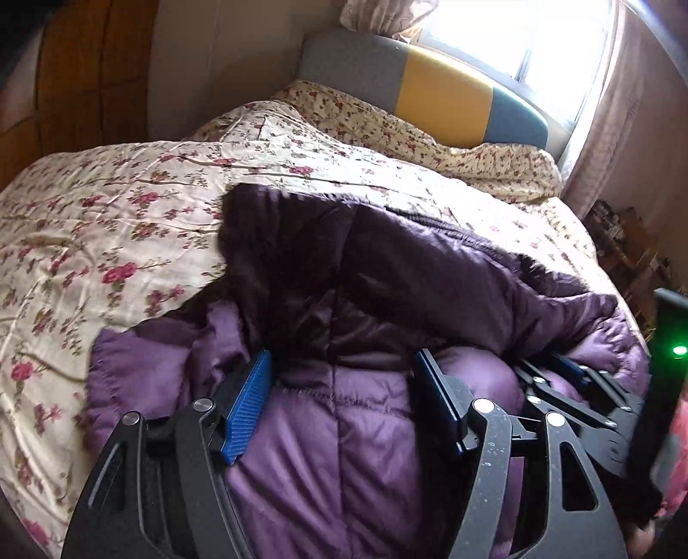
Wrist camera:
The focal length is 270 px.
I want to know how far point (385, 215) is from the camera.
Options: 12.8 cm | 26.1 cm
12.8 cm
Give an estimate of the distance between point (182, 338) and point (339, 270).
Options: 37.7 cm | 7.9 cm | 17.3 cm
7.9 cm
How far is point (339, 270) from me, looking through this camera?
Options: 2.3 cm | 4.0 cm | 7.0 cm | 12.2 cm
12.2 cm
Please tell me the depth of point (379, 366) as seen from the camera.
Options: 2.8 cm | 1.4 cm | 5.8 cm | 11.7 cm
11.7 cm
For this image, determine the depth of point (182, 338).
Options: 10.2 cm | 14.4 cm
10.2 cm
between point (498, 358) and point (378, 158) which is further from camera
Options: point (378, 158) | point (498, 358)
point (378, 158)
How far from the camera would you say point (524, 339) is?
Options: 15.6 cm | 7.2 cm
15.6 cm
